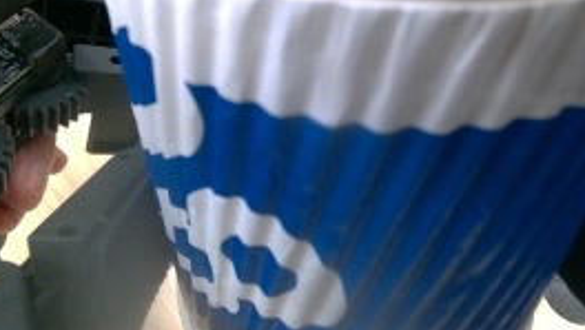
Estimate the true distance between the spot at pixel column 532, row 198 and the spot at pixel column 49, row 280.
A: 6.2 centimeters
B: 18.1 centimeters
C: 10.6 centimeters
A

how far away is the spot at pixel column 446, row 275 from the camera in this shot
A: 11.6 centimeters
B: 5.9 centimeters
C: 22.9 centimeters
B

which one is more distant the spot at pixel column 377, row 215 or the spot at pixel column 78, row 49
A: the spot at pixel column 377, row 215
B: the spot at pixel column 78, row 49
B

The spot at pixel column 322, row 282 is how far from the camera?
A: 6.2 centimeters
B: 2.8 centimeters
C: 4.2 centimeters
A

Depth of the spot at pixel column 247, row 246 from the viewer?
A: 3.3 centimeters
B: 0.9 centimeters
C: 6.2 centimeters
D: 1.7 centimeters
C

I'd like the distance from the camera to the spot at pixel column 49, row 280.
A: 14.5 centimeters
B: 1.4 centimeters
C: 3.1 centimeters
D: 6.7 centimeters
D

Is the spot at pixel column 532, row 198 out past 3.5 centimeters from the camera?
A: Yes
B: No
A

